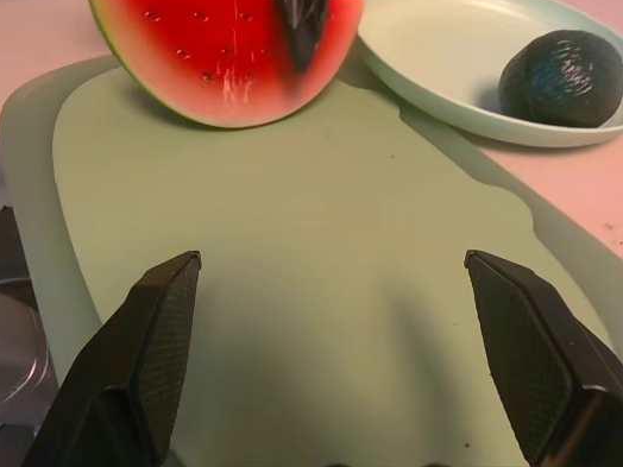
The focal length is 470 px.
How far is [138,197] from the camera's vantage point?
192 millimetres

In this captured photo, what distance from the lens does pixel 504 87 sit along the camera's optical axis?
248 millimetres

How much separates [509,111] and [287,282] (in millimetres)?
159

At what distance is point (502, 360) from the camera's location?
4.25 inches

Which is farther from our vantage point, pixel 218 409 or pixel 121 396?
pixel 218 409

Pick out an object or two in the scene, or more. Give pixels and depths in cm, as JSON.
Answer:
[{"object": "watermelon wedge", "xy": [225, 60], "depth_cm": 21.8}, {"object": "cutting mat", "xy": [313, 264], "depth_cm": 17.9}]

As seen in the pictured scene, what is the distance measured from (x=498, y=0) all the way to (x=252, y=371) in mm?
350

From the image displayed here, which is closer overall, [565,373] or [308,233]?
[565,373]

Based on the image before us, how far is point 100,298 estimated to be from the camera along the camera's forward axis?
0.156 metres

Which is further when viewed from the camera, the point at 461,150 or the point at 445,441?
the point at 461,150

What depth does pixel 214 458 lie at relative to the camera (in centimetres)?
12.6

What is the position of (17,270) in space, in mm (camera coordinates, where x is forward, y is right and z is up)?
(1041, -675, -85)

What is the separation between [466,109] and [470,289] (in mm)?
96

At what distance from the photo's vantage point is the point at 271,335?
0.508 feet

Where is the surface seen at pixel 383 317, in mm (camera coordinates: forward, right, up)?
(166, 25, -30)

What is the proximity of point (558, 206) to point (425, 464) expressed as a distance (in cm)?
14.6

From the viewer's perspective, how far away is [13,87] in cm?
23.7

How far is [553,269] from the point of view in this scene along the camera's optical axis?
7.54 inches
